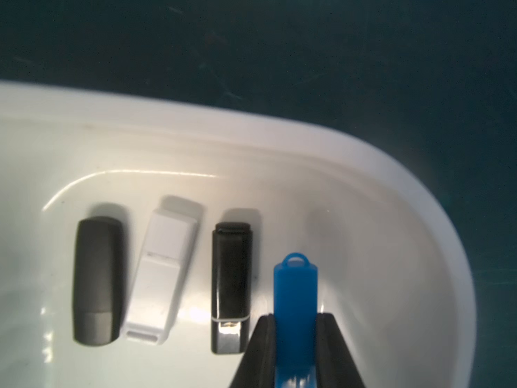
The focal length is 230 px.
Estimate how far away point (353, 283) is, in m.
0.115
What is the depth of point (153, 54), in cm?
10.1
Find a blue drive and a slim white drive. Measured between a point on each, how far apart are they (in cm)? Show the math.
Blue drive: pixel (296, 274), depth ≈ 8.6 cm
Slim white drive: pixel (171, 230), depth ≈ 10.3 cm
Gap across the image ≈ 5.6 cm
Depth gap = 10.3 - 8.6 = 1.7 cm
Distance = sqrt(gap across the image^2 + depth gap^2) = sqrt(5.6^2 + 1.7^2) = 5.9 cm
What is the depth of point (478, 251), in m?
0.133
